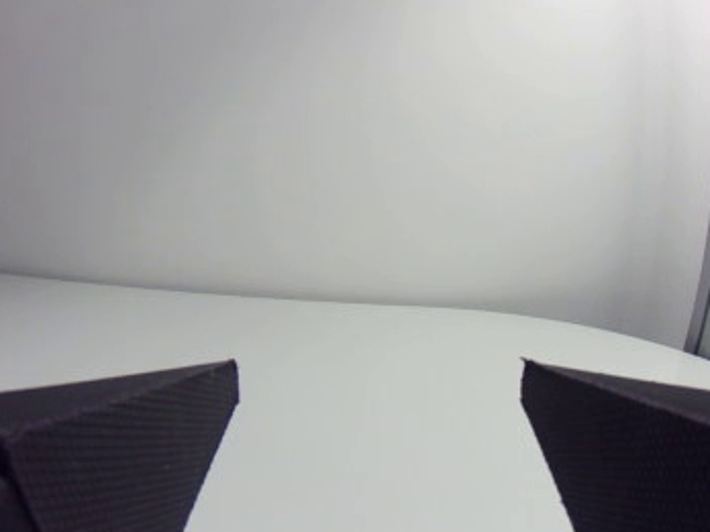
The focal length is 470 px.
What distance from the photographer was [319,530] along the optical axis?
28.5cm

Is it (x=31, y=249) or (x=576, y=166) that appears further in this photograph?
(x=31, y=249)

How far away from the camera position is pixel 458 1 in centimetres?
66.7

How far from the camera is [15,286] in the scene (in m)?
0.748

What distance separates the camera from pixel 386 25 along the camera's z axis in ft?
2.248

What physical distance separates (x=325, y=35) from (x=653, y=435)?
759 mm

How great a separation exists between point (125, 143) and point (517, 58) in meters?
0.703

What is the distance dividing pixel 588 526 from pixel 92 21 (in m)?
0.970

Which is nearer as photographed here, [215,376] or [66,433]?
[66,433]

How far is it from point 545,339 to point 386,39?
535 millimetres

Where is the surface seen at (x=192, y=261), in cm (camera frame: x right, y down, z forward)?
(-29.4, -0.6, 80.7)

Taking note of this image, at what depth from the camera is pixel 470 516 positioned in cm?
29.7

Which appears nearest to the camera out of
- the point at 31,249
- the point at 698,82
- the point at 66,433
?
the point at 66,433

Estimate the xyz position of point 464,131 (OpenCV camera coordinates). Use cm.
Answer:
(17.8, -22.2, 72.8)

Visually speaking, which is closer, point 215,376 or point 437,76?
point 215,376

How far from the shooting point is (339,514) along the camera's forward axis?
0.990ft

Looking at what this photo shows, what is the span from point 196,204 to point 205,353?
32.1cm

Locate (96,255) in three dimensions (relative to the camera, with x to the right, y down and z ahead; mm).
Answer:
(-507, -17, 812)

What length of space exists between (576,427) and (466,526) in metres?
0.263

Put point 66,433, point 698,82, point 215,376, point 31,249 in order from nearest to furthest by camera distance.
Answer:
point 66,433 < point 215,376 < point 698,82 < point 31,249

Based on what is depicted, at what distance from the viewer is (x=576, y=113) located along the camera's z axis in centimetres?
70.8

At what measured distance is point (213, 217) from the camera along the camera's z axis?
783 mm

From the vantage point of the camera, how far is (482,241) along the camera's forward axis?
30.58 inches
